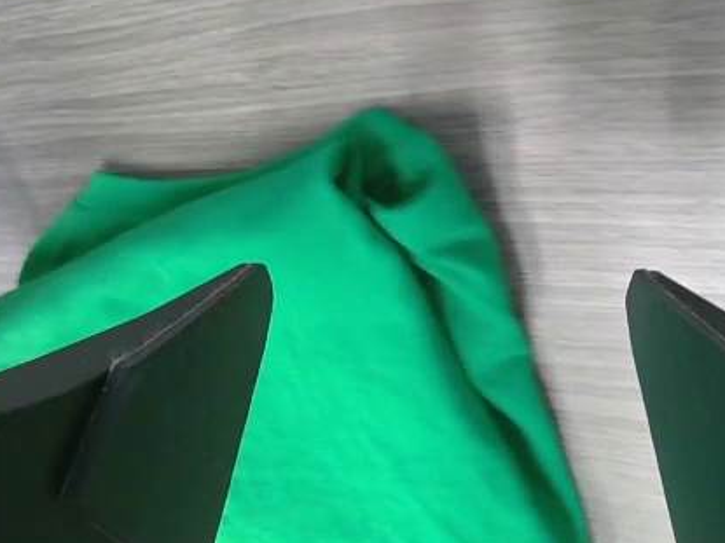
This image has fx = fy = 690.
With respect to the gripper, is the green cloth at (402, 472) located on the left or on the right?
Left
